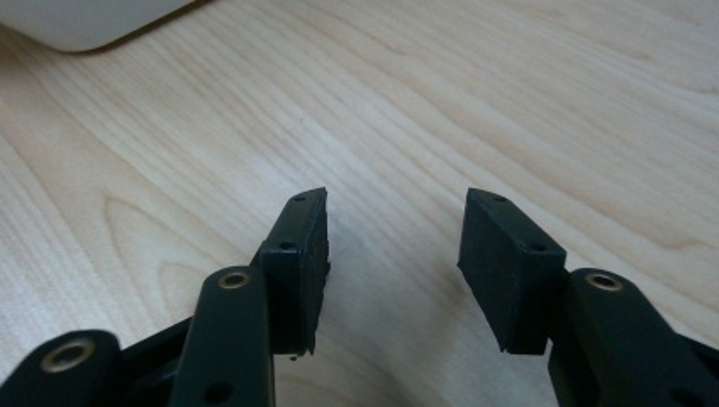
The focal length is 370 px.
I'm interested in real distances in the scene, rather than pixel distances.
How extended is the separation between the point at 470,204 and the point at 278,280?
51 mm

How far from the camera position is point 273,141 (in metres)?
0.13

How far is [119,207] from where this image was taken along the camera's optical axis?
0.11 m

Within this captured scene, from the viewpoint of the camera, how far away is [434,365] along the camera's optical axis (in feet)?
0.32

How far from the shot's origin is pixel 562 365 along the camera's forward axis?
0.07 metres

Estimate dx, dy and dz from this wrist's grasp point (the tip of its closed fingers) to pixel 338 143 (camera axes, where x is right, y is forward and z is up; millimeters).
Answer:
(-16, 23, 28)

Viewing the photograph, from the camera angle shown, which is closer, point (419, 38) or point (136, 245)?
point (136, 245)

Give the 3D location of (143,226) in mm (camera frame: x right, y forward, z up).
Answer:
(-65, 111, -7)

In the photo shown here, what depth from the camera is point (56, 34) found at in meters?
0.13

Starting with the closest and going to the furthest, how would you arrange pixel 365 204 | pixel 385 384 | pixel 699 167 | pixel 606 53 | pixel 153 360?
1. pixel 153 360
2. pixel 385 384
3. pixel 365 204
4. pixel 699 167
5. pixel 606 53

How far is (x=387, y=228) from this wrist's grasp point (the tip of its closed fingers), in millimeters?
7

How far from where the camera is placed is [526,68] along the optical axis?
16.9cm

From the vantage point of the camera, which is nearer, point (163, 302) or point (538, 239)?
point (538, 239)

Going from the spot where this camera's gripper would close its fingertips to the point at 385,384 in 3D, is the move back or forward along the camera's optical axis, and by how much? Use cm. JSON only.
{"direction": "back", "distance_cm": 1.7}

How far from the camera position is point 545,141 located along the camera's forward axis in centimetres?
14.6

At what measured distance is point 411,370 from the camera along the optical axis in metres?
0.10

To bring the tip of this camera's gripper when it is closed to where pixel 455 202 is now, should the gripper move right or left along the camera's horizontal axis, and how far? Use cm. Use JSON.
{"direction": "right", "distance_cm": 2.4}

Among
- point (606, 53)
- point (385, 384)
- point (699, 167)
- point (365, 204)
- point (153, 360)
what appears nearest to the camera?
point (153, 360)

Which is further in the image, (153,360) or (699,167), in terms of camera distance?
(699,167)

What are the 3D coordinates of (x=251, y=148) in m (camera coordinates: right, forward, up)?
(-0.038, 0.130, 0.019)

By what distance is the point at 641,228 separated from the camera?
0.13m

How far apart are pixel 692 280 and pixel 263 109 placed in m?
0.16

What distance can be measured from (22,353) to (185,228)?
4.7 centimetres

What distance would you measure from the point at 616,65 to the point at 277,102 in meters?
0.16

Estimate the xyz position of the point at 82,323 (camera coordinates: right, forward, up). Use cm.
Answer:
(-7.2, 9.5, -3.1)

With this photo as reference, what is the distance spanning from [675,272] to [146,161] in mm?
179

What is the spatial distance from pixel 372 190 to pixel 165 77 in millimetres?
95
